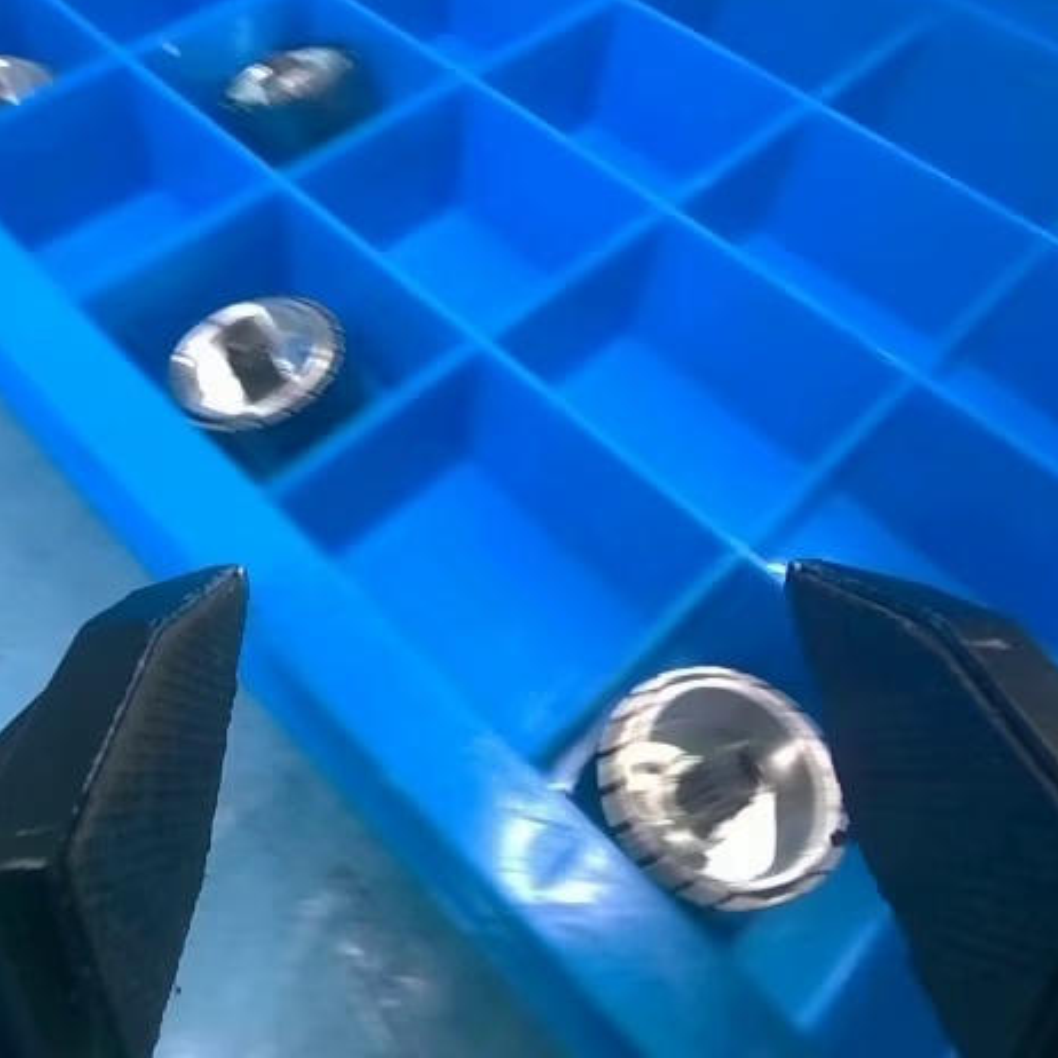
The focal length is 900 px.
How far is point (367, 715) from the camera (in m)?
0.10
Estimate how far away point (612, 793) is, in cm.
13.1
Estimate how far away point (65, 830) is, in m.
0.06
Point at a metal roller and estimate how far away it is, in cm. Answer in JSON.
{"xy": [708, 784], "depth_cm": 13.0}
